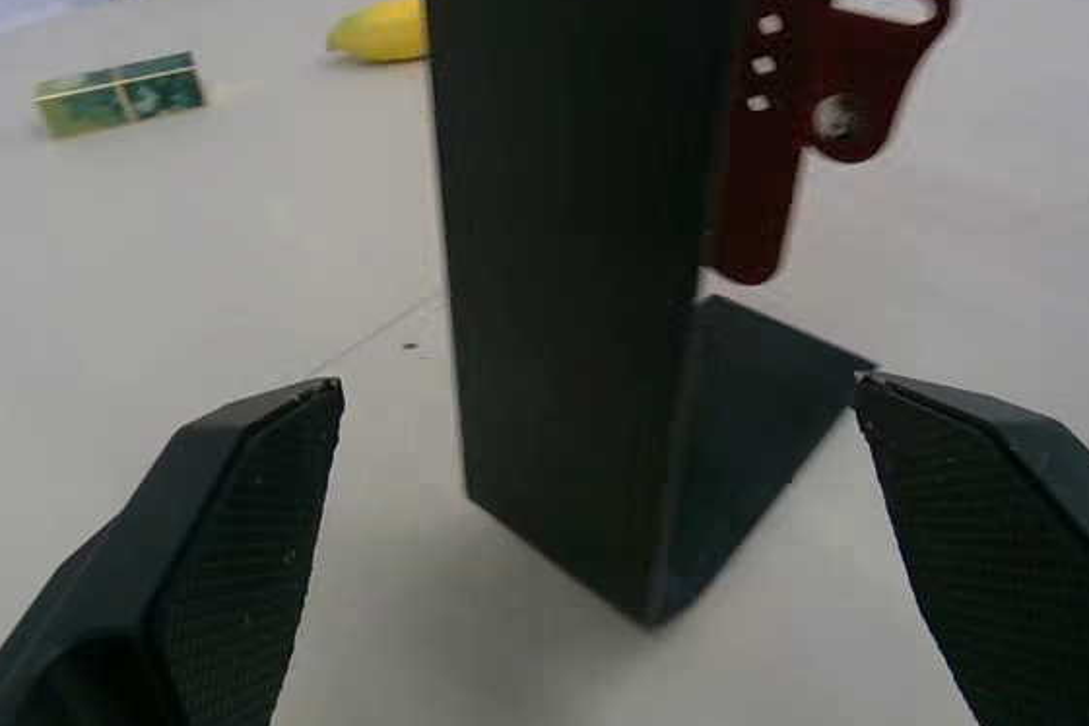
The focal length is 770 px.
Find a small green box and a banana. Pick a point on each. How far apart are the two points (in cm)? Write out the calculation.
Small green box: pixel (162, 86), depth ≈ 36.7 cm
Banana: pixel (385, 32), depth ≈ 38.7 cm
Gap across the image ≈ 10.9 cm
Depth gap = 38.7 − 36.7 = 2.0 cm
Total distance = √(gap across the image² + depth gap²) = √(10.9² + 2.0²) = 11.1 cm
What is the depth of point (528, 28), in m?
0.11
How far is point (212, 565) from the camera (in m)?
0.06
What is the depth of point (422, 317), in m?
0.25
